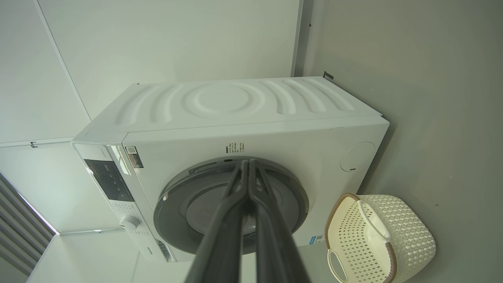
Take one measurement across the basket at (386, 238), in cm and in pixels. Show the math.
Physical size ≈ 30.3 cm
Edges: (325, 238), (433, 238)
Size in the image = 433 - 325 = 108 px
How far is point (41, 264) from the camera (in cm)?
120.6
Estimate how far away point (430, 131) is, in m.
0.43
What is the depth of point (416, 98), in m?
0.46
